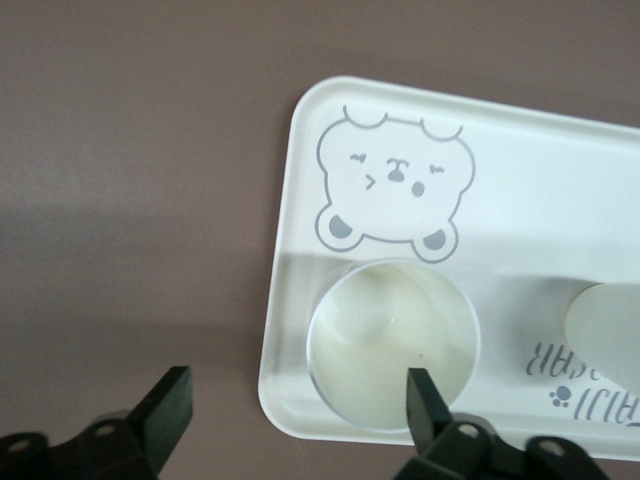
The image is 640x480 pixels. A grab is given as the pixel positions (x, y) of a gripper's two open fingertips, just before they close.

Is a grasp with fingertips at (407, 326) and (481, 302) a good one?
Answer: Yes

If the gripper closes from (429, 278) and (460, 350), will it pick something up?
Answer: No

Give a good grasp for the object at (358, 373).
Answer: [[375, 343], [415, 436]]

